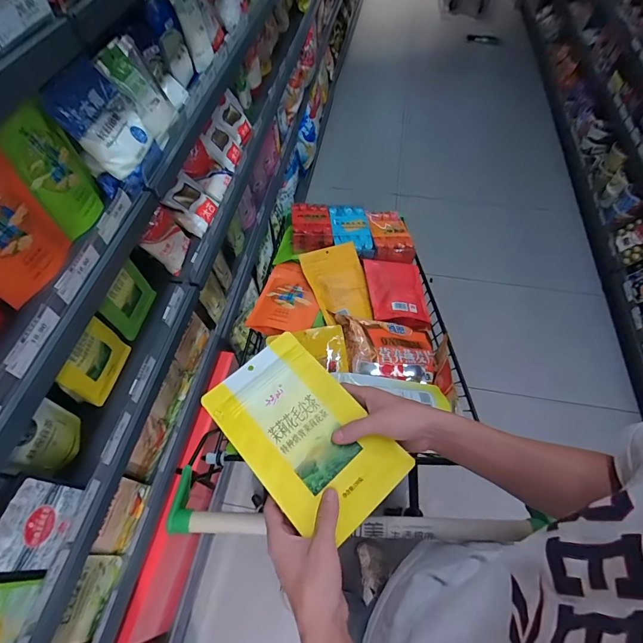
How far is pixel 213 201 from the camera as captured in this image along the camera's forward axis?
3.587 feet

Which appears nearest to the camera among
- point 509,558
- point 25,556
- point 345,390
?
point 509,558

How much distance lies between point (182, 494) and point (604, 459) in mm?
535

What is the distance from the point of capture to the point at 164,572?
1142 millimetres

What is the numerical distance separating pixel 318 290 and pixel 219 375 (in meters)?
0.545

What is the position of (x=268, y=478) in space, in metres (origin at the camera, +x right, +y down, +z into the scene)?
(-0.062, 0.182, 0.430)

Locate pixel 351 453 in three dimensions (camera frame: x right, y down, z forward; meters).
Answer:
(0.035, 0.155, 0.434)

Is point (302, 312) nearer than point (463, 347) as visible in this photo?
Yes

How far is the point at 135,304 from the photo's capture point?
88.4 centimetres

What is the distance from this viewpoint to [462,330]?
2.047 metres

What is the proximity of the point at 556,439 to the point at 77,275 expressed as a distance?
176.0 centimetres

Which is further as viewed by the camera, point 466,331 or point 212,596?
point 466,331

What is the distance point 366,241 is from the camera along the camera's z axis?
95.1 cm

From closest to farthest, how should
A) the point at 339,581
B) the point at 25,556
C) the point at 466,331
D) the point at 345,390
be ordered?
the point at 339,581 → the point at 345,390 → the point at 25,556 → the point at 466,331

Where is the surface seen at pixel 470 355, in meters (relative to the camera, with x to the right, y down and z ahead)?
(0.847, 0.192, 2.105)

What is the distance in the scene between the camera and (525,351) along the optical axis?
2086 millimetres

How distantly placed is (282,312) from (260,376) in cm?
34.4

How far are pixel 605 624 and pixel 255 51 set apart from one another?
179.7cm

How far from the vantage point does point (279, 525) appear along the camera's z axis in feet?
1.341

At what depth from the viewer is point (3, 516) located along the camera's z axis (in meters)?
0.534

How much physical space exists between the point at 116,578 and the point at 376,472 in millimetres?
759

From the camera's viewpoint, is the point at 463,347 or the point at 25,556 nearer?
the point at 25,556

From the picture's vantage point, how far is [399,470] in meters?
0.428
